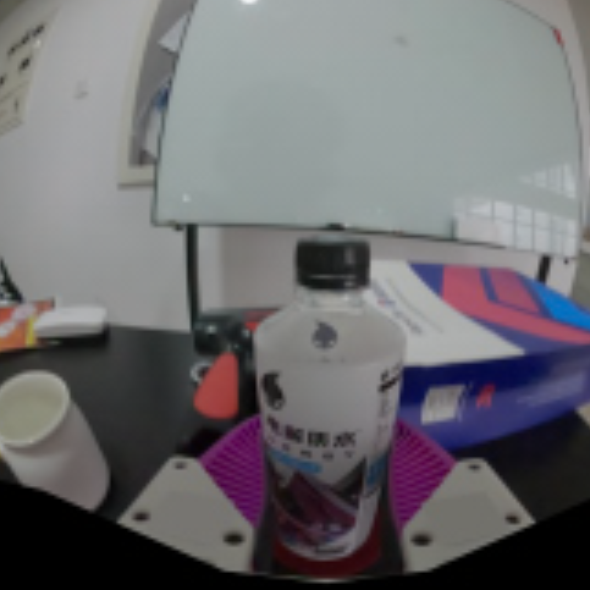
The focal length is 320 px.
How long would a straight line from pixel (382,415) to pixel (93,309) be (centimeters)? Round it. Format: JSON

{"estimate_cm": 47}

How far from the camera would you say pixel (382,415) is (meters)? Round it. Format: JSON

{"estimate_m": 0.11}

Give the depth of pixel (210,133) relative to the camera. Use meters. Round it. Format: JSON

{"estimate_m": 0.63}

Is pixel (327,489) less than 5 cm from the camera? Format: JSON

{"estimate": false}

